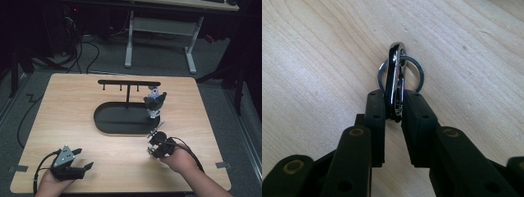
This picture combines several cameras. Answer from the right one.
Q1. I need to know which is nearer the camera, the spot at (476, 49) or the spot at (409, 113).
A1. the spot at (409, 113)

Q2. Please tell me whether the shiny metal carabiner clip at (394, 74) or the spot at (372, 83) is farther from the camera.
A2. the spot at (372, 83)

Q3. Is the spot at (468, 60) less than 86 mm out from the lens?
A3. no

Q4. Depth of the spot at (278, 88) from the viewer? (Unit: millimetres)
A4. 115 mm

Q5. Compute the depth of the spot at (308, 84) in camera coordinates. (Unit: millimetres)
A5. 117 mm

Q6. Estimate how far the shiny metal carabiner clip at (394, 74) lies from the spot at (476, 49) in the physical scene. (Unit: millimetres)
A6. 64 mm

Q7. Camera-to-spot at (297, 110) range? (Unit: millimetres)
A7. 118 mm

